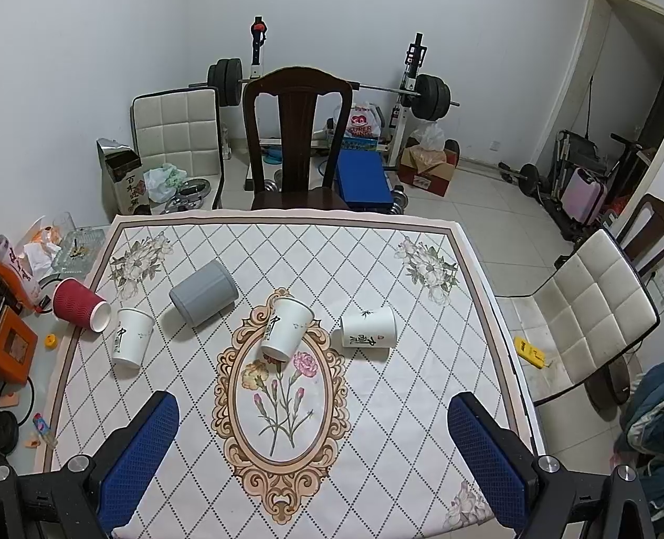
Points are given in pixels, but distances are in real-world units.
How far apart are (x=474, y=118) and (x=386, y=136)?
33.39 inches

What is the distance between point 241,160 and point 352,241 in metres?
1.869

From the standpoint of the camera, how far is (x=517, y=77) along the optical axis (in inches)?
79.38

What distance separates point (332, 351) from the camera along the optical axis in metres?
0.553

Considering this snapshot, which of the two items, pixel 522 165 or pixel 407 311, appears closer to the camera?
pixel 407 311

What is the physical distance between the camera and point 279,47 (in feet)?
5.904

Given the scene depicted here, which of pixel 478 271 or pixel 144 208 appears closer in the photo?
pixel 478 271

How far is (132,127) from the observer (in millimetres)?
1187

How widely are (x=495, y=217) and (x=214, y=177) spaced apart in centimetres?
197.5

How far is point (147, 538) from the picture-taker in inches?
11.39

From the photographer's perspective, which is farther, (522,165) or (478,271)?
(522,165)

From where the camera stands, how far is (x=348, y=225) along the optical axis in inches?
30.57

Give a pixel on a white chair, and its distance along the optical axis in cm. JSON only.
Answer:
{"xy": [588, 313], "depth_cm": 85.9}

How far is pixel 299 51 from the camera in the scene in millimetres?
1848

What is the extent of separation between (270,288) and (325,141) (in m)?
1.867

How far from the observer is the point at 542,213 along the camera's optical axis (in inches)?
97.45

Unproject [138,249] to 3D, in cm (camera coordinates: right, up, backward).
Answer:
(-44.3, 5.5, -65.4)

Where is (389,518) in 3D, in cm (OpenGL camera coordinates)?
(9.3, -36.4, -36.9)
